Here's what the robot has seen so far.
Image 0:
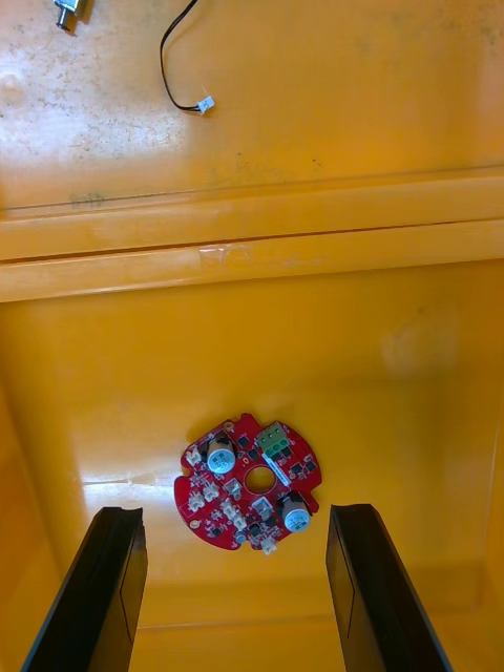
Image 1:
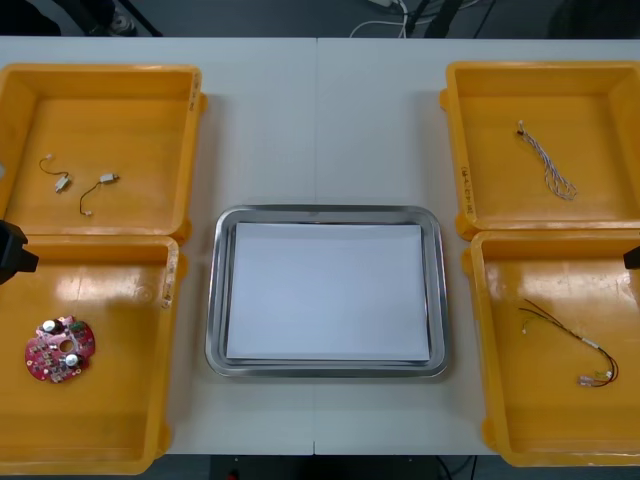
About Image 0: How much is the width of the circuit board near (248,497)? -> The physical width of the circuit board near (248,497) comes out to 9.0 centimetres.
